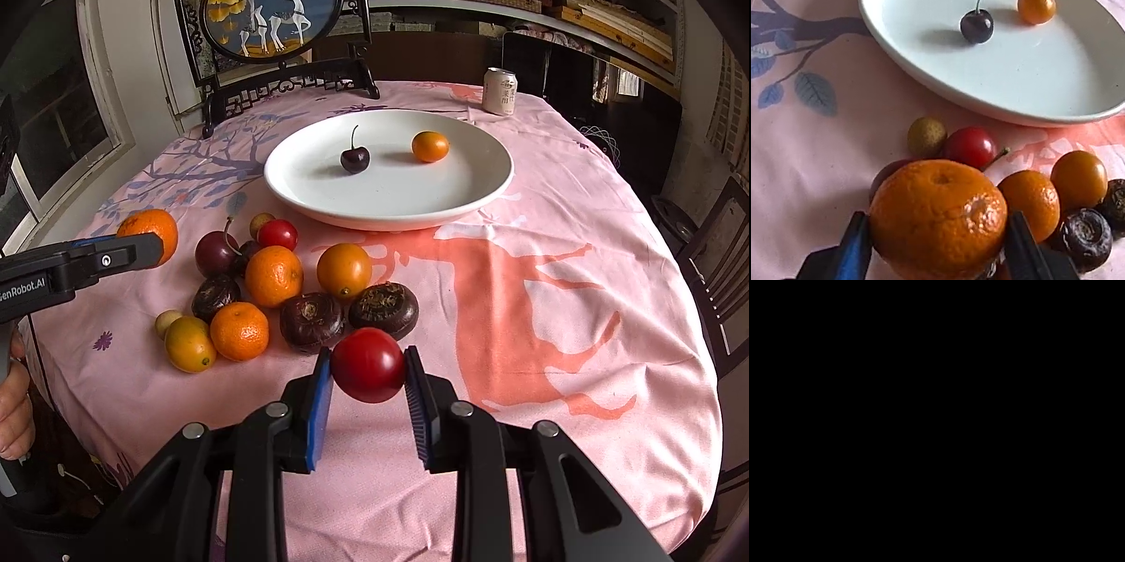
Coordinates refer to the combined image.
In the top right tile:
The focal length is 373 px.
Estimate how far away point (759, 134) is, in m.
0.215
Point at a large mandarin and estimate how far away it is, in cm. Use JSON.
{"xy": [938, 221], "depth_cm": 10.3}
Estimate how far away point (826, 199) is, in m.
0.199
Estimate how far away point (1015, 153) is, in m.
0.246
